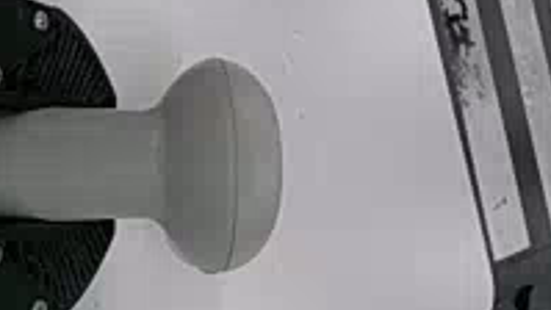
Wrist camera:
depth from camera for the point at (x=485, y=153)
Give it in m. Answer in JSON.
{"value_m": 2.44}

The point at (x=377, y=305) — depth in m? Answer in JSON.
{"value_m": 0.39}

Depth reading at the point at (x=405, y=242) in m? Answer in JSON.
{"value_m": 0.43}

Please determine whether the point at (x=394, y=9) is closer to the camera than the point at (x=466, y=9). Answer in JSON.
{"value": true}

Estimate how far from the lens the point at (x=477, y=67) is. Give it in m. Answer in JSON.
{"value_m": 2.56}

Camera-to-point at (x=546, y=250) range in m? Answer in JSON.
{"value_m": 2.72}

